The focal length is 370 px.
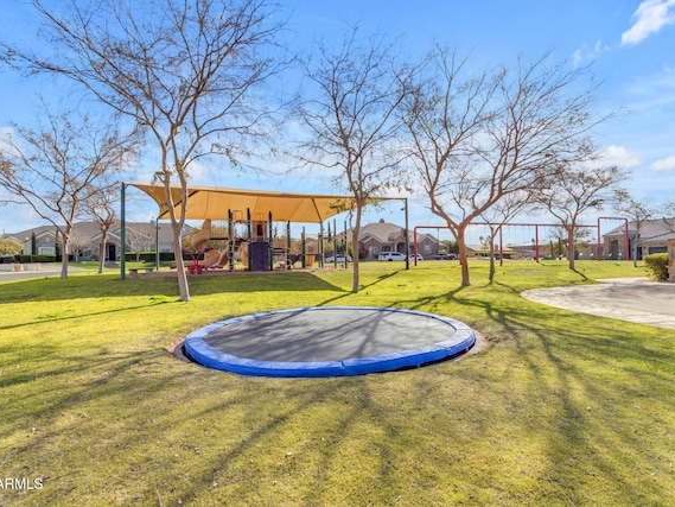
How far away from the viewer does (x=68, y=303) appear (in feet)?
26.9

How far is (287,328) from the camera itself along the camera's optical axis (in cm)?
541

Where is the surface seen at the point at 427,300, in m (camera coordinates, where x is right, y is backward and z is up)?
(2.05, -8.50, -1.08)

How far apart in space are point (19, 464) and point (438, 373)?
9.91 ft

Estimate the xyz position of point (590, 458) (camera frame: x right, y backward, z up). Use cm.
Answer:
(135, -200, -110)

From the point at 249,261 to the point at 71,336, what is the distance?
10.8m

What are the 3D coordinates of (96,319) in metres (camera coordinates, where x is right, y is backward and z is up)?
(-4.00, -6.19, -1.10)

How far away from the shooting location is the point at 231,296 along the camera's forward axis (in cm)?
915

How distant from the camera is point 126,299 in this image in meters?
8.68

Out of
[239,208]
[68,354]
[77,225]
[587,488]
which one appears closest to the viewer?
[587,488]

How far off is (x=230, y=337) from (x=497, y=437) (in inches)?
140

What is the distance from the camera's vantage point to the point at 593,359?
3857mm

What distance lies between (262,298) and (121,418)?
6186mm

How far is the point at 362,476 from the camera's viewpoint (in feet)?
6.09

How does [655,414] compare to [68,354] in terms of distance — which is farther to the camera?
[68,354]

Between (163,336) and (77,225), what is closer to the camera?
(163,336)

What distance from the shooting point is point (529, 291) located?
35.0 ft

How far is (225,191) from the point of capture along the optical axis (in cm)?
1508

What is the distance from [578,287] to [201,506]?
12.8 meters

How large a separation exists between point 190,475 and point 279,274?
41.2 ft

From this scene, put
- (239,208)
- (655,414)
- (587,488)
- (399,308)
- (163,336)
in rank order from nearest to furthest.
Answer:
(587,488), (655,414), (163,336), (399,308), (239,208)

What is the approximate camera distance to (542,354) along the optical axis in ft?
13.3

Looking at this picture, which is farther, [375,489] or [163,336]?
[163,336]
